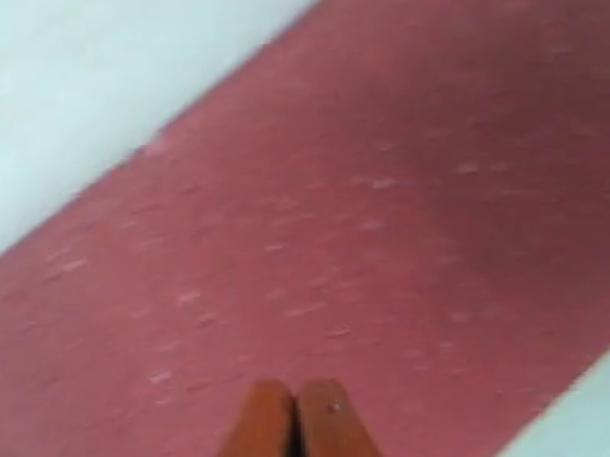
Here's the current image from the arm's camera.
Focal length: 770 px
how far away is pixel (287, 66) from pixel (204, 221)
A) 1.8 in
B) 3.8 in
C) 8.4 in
A)
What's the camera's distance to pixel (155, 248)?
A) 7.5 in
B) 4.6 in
A)
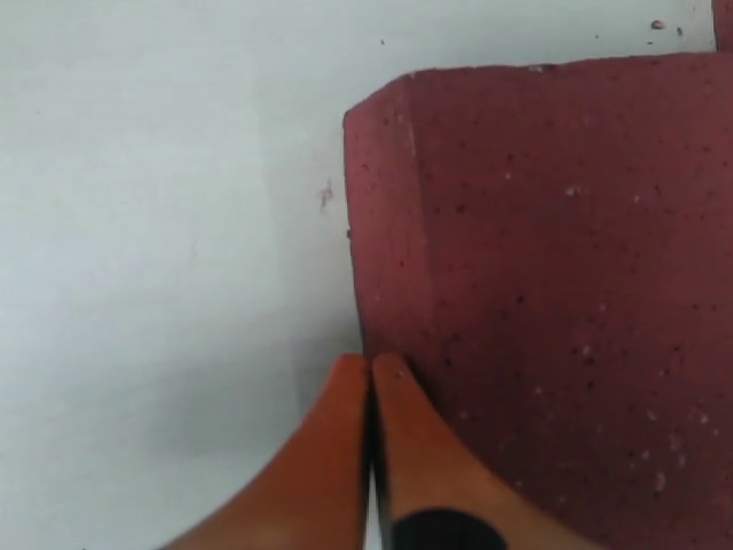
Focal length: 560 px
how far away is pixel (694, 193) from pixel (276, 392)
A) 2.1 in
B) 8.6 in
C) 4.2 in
C)
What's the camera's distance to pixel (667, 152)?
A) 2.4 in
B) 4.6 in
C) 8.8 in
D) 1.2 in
B)
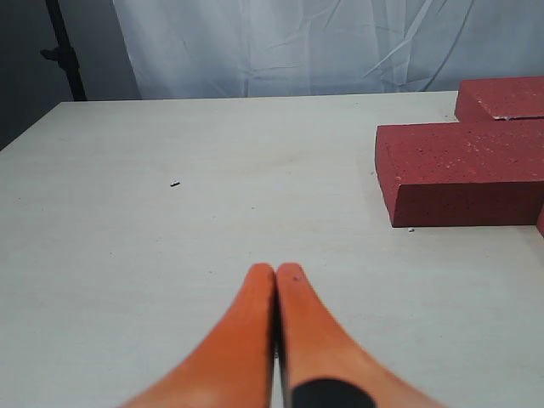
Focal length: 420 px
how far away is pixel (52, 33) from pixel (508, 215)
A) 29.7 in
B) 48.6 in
A)
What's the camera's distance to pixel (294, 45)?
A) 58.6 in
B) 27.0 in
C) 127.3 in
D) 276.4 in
B)
